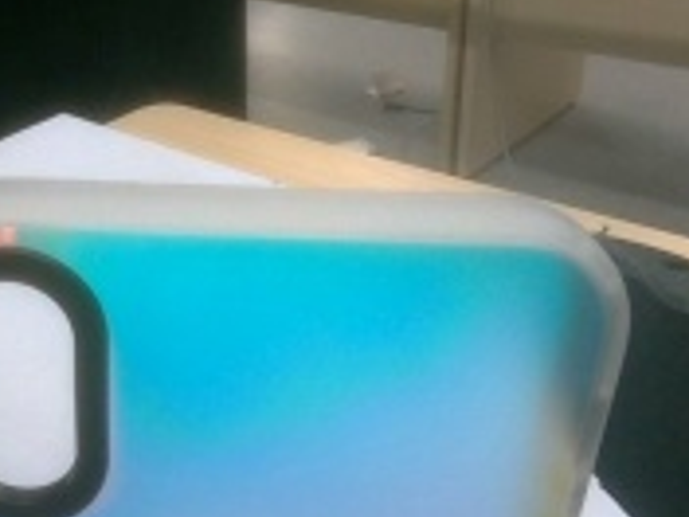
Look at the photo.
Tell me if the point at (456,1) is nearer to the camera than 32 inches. nope
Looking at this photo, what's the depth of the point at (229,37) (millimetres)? Roughly 1419 millimetres from the viewpoint.
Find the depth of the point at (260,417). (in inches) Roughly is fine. It's about 3 inches away.
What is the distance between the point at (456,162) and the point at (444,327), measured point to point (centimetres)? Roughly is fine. It's about 184 centimetres.
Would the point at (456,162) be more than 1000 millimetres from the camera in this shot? yep
